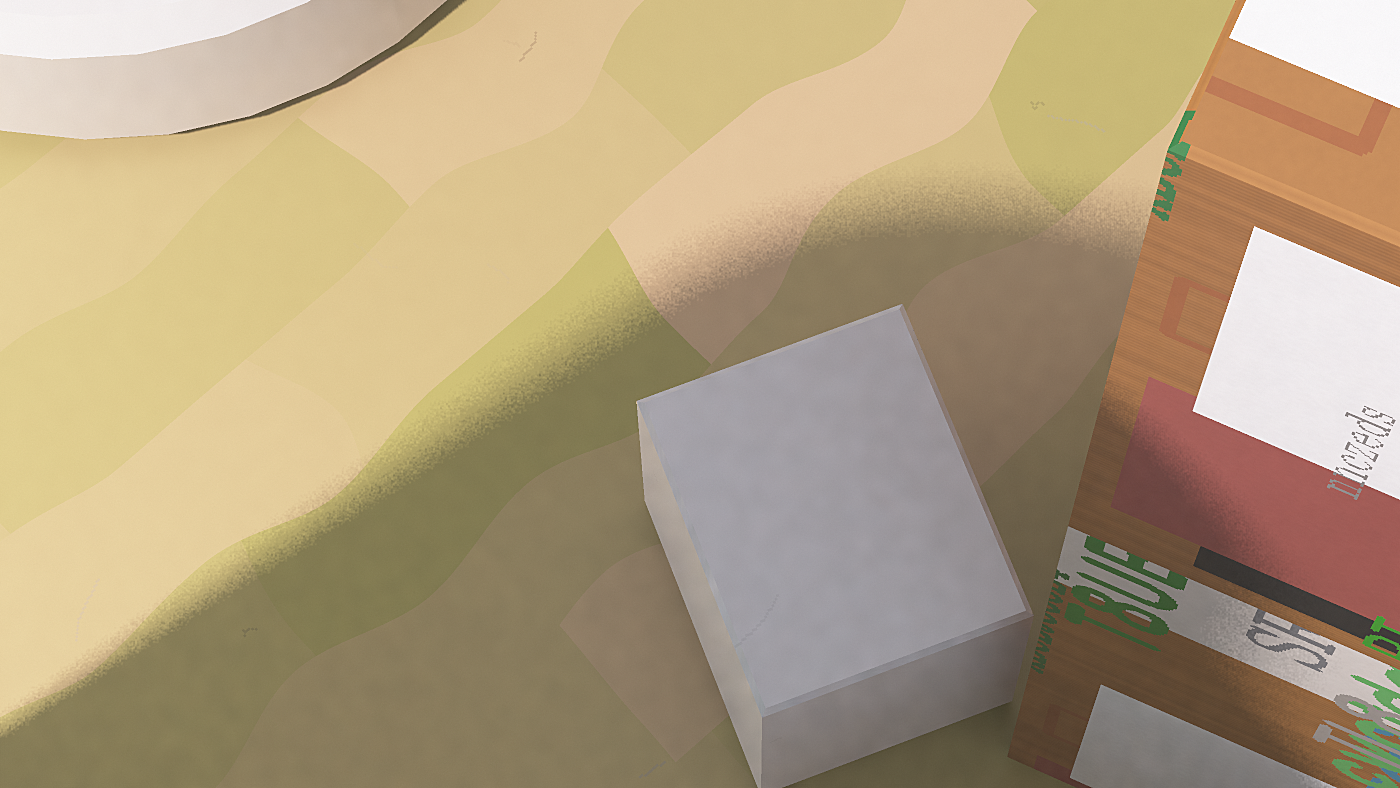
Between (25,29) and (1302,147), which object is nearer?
(1302,147)

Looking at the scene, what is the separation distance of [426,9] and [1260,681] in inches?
6.39

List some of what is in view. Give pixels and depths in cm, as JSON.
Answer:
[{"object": "block", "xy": [833, 548], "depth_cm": 48.1}]

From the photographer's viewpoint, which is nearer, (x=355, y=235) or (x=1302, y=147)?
(x=1302, y=147)

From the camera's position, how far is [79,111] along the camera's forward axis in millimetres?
530

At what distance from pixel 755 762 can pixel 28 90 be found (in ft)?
0.41

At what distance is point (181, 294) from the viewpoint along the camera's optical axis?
0.54 metres

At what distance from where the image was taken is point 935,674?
1.602 ft

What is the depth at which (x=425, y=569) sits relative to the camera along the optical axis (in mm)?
525

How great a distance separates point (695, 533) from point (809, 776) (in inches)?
1.88

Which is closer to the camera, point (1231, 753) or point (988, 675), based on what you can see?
point (1231, 753)

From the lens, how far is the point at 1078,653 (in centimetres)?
45.9

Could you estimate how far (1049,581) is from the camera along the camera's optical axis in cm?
52.4

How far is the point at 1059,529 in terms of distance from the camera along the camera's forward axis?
0.53 m

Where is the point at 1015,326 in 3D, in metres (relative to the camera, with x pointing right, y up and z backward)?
(0.041, 0.009, -0.534)

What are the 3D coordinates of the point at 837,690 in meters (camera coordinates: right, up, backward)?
(0.016, -0.034, -0.477)

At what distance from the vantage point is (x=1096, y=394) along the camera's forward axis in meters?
0.53

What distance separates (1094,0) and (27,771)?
0.17m
